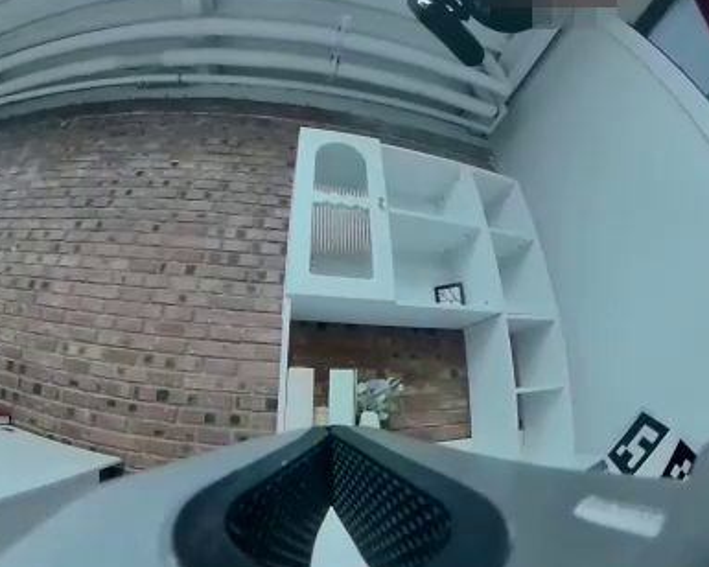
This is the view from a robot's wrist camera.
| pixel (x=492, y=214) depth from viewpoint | 135.6 cm |
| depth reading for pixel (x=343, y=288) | 75.0 cm |
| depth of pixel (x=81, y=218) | 88.2 cm |
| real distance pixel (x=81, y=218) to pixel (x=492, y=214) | 196.1 cm |
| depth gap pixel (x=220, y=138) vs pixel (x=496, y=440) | 40.7 cm |
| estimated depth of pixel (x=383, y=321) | 97.9 cm |
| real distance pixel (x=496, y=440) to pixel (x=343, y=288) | 73.9 cm |
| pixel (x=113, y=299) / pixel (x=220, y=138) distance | 94.0 cm |
